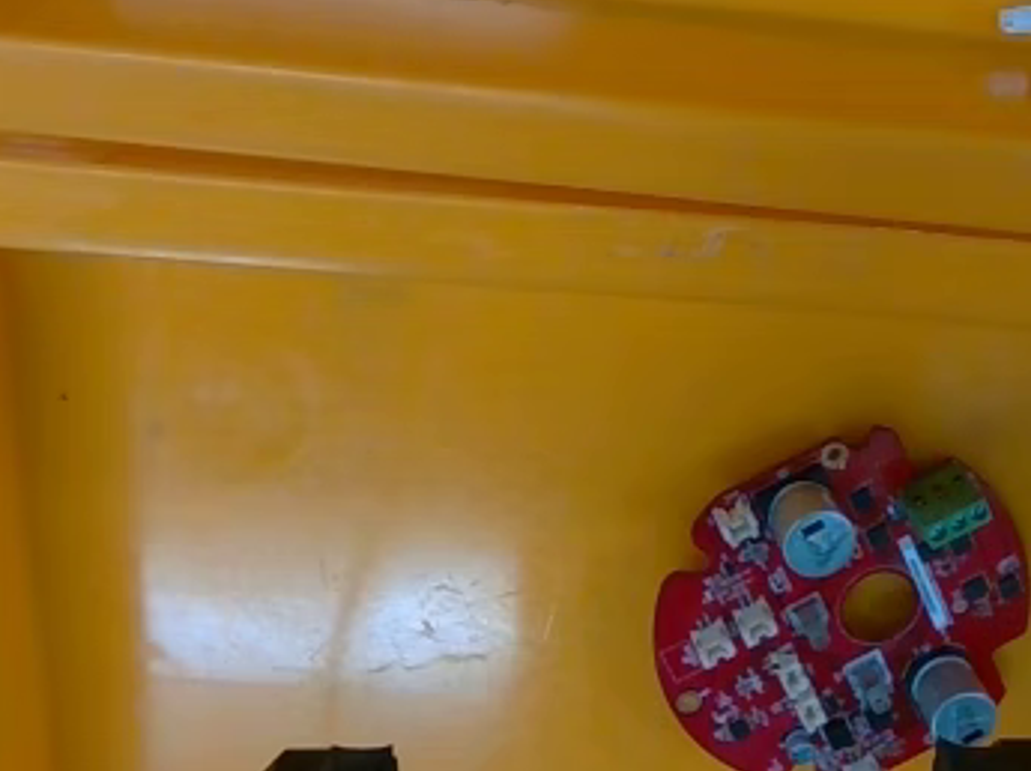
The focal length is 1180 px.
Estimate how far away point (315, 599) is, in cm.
27.9
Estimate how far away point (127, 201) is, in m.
0.18
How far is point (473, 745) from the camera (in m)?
0.30
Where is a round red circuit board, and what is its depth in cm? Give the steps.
Location: (895, 566)
Endpoints: (684, 727), (992, 496)
Span in pixels = √((992 - 684)² + (727 - 496)²) = 385 px
Real span ≈ 9.1 cm
Distance from the camera = focal length × real span / span in pixels = 1180 × 9.1 / 385 = 27.9 cm
